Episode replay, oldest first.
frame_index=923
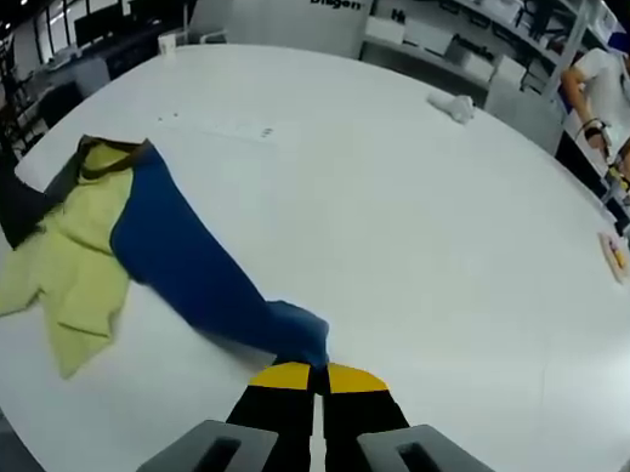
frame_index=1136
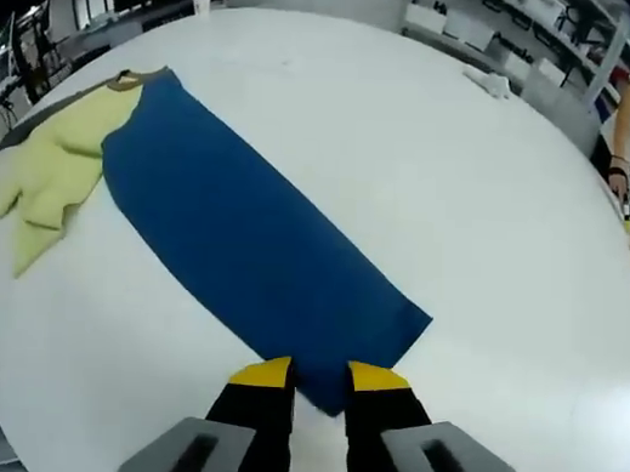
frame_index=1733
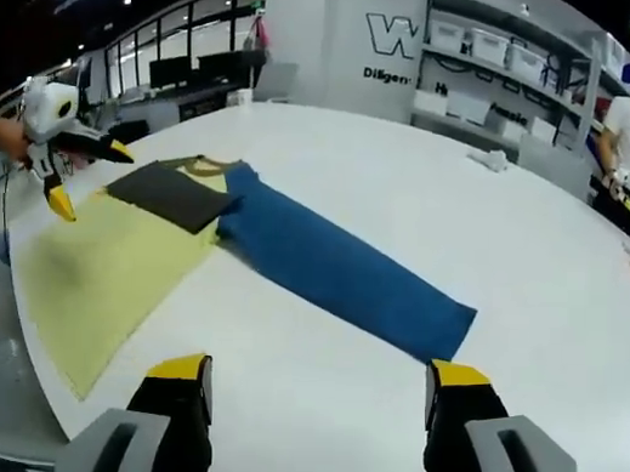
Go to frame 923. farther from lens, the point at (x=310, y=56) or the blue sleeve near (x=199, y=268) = point at (x=310, y=56)
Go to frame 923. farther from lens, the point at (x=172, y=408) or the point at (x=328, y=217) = point at (x=328, y=217)
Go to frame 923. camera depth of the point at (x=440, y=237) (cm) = 31.4
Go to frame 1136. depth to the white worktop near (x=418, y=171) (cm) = 22.9
